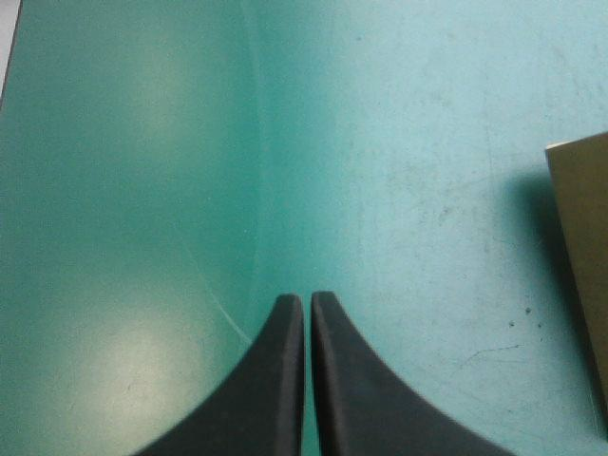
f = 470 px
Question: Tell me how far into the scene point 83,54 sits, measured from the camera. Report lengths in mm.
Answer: Somewhere near 340 mm.

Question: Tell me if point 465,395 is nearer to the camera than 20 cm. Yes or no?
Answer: No

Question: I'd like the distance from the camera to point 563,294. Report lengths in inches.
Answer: I'd estimate 11.3 in.

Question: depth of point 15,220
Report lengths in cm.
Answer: It's 31.7 cm away.

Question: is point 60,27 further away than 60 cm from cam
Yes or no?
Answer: No

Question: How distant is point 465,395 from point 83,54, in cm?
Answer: Best guess: 34.0 cm.

